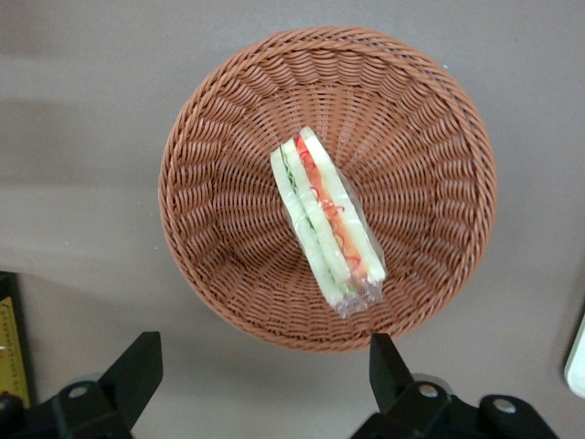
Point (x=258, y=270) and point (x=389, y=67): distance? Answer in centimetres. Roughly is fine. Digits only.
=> 23
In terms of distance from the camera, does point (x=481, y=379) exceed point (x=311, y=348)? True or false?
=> True.
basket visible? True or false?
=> True.
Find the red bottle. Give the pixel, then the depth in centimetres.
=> Red bottle not found.
